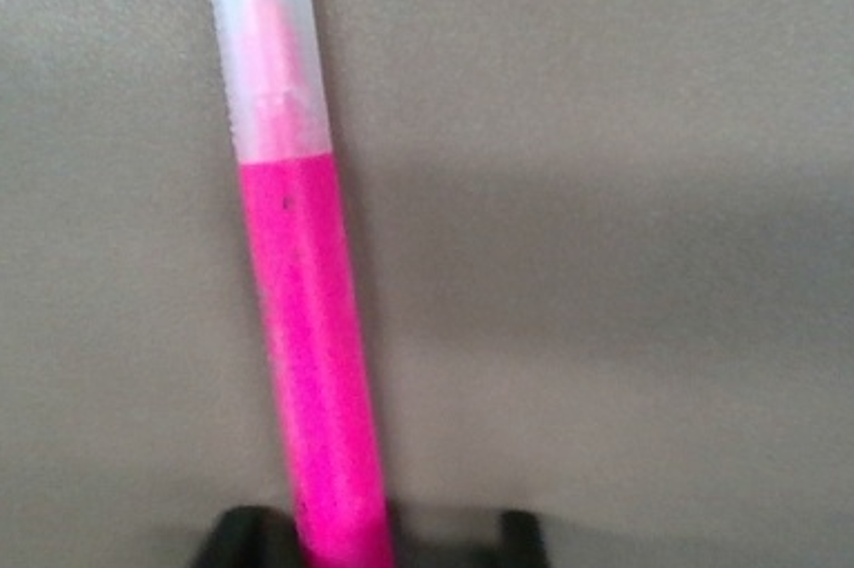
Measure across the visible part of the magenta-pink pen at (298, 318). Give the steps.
True size ≈ 1.4 cm
Opposite edges: (263, 324), (356, 310)
Size in the image = √((356 - 263)² + (324 - 310)²) = 94 px
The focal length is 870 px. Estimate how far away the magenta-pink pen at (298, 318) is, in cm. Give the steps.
Distance = focal length · true size / size in the image = 870 · 1.4 / 94 = 13.0 cm
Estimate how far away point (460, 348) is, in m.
0.146
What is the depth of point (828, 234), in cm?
14.2
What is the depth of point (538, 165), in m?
0.140
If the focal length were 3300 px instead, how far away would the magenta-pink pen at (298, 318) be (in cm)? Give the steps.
Distance = focal length · true size / size in the image = 3300 · 1.4 / 94 = 49.1 cm
